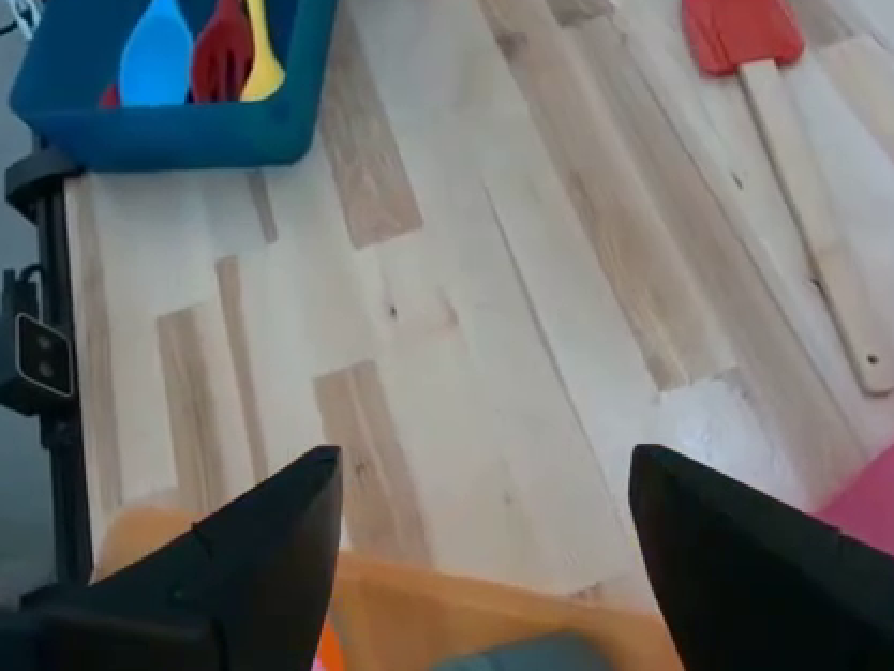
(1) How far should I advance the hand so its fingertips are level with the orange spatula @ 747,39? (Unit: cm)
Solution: Approximately 38.0 cm.
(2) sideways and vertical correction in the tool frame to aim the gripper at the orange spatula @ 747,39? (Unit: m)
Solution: The gripper should go 0.192 m to the right and 0.088 m up.
